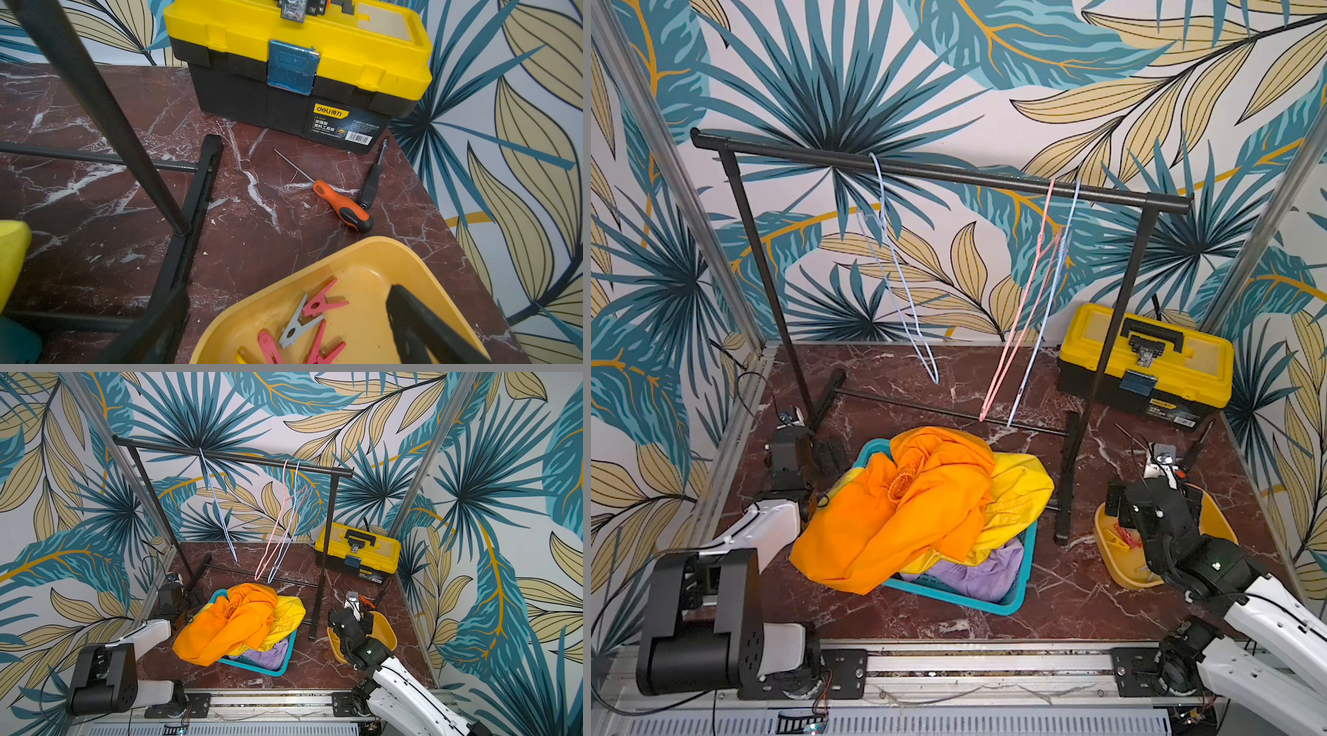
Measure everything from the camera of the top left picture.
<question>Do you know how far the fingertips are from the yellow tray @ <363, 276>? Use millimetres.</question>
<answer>Something like 208 mm.</answer>
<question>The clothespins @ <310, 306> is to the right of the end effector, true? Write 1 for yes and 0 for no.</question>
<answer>1</answer>
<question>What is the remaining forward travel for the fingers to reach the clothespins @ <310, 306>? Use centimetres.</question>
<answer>Approx. 8 cm.</answer>
